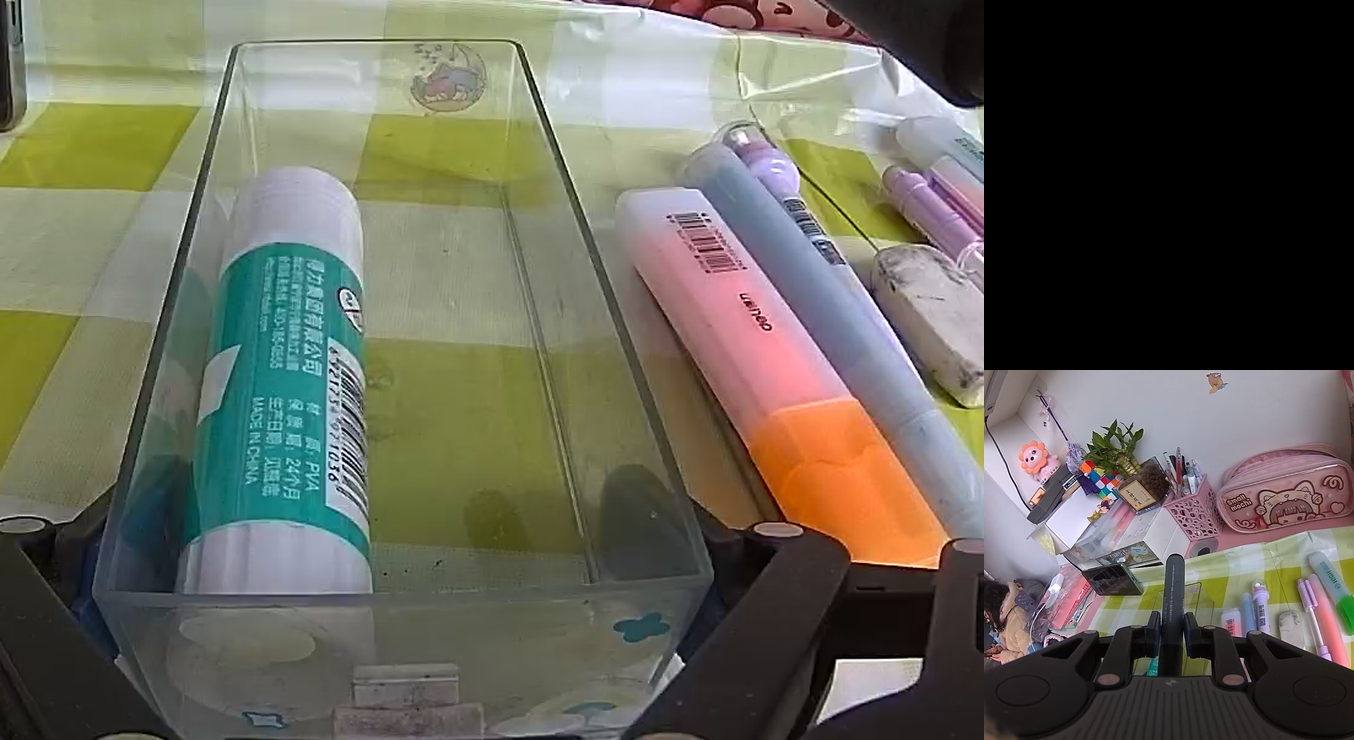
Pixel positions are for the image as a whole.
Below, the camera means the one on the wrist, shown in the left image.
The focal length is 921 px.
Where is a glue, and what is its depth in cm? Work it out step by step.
Location: (284, 379)
Edges: (202, 381), (365, 381)
Size in the image = 365 - 202 = 163 px
Real size ≈ 2.7 cm
Distance = focal length · real size / size in the image = 921 · 2.7 / 163 = 15.3 cm
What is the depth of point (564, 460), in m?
0.174
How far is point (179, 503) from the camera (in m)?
0.129
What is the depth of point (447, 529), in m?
0.160
